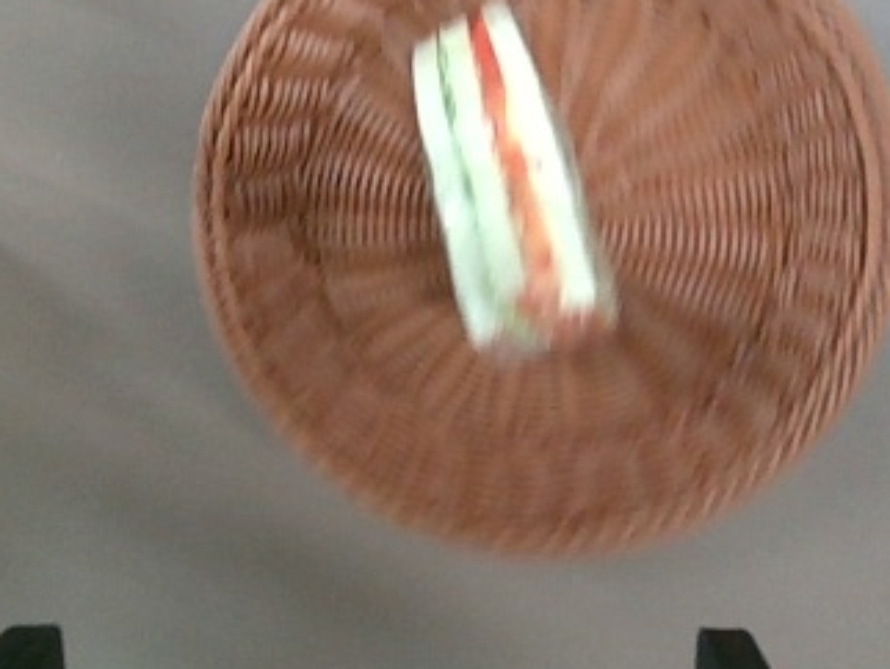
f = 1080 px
For the sandwich located at <509, 175>, the width is 5 cm.
The range from the camera to the sandwich located at <509, 175> is 40 cm.
The basket located at <750, 341> has a depth from the camera of 48 cm.
